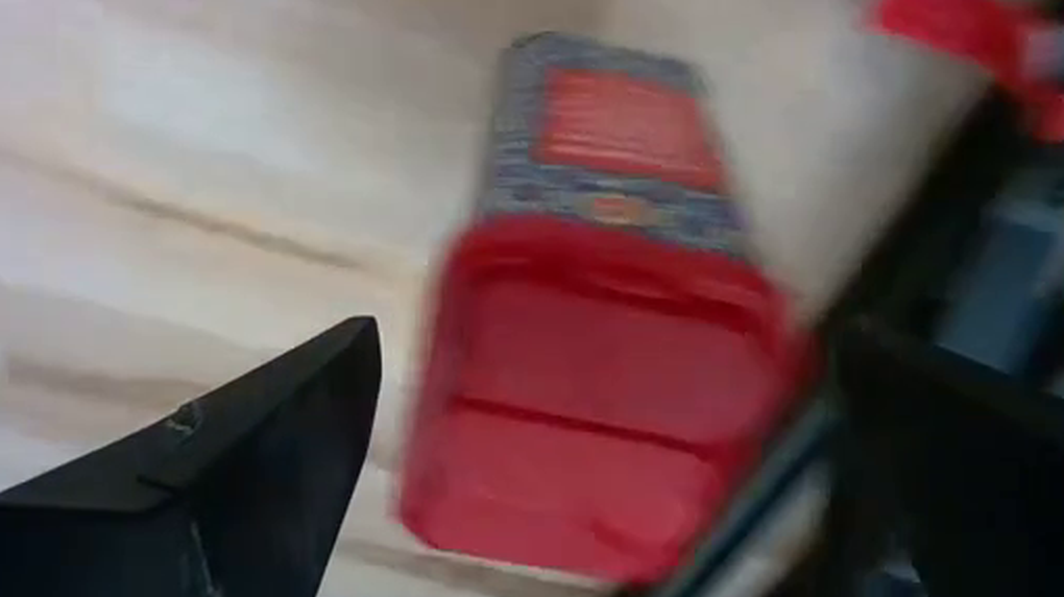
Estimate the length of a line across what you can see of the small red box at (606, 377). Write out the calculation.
Real size: about 10.1 cm
Opposite edges: (563, 570), (678, 61)
Apparent size = sqrt((678 - 563)^2 + (570 - 61)^2) = 522 px
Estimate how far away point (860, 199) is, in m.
0.167
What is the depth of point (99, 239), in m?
0.185
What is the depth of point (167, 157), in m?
0.169
